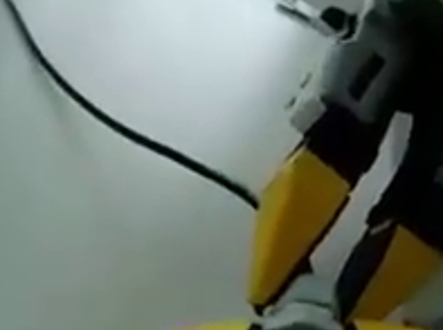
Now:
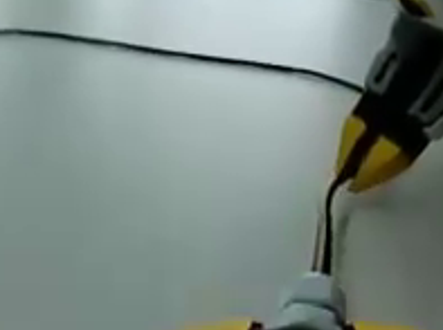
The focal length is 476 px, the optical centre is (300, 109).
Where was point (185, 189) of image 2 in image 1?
[85, 154]
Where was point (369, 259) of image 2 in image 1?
hidden
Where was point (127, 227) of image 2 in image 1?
[13, 173]
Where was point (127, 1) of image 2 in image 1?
out of view
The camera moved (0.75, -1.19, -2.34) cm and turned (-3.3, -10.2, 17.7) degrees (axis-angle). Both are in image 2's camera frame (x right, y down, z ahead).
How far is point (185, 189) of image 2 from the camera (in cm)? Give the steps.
In image 1: (85, 154)
Lens distortion: too large to triangulate
Depth by eye ≈ 31.9 cm
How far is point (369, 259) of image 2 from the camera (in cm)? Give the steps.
In image 1: hidden, so can't triangulate
Depth by eye ≈ 28.7 cm
